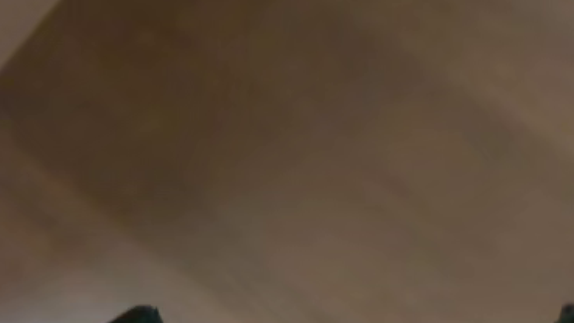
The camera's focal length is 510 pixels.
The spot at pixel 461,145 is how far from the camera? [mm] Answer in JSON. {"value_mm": 423}
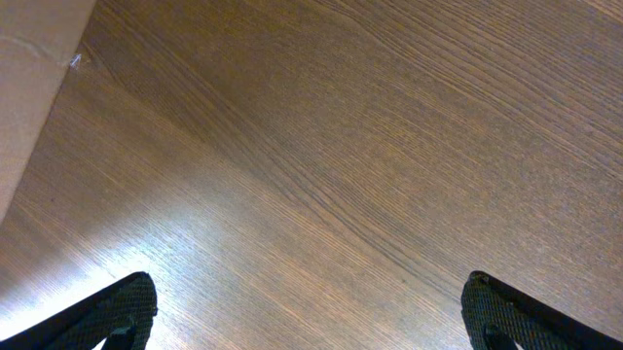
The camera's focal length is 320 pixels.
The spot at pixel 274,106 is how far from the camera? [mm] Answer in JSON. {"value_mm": 314}
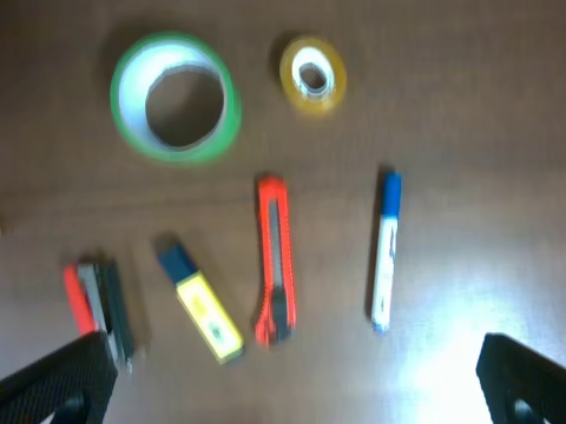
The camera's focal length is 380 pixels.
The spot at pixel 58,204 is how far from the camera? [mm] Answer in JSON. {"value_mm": 342}
